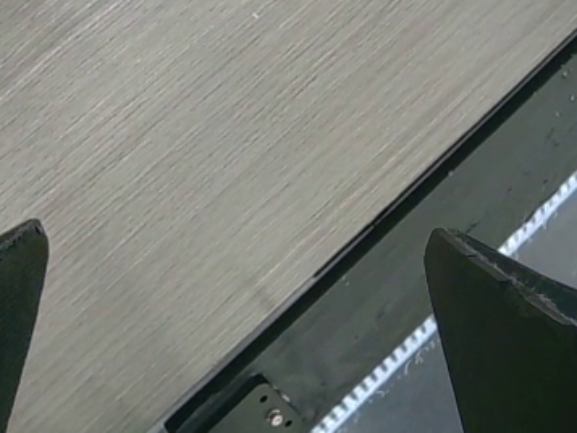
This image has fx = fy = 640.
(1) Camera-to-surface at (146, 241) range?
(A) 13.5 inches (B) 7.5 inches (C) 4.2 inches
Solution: A
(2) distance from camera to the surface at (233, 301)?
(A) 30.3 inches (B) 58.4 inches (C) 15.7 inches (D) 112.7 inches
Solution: C
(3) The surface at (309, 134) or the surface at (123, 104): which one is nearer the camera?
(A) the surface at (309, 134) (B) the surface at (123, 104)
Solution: B
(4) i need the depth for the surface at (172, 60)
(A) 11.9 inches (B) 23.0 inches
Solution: A
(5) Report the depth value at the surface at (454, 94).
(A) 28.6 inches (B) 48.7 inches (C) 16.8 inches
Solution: C
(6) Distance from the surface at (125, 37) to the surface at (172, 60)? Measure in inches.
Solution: 1.1 inches
